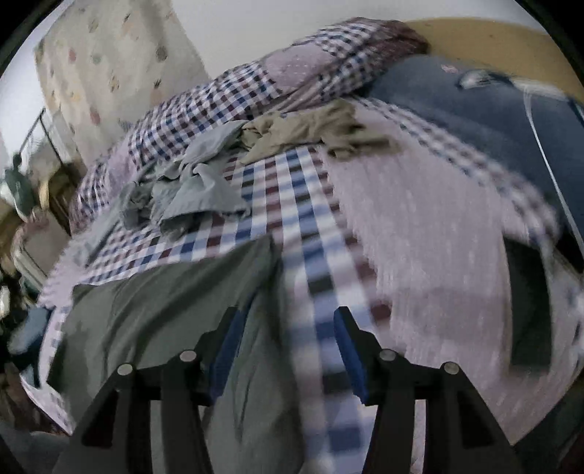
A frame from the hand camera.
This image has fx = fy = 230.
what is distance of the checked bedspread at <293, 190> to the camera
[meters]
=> 0.379
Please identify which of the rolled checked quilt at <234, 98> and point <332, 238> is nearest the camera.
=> point <332, 238>
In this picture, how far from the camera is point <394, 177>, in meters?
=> 0.333
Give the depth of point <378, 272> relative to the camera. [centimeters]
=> 20.0
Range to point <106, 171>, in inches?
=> 28.8
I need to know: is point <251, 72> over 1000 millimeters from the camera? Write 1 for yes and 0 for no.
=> 0
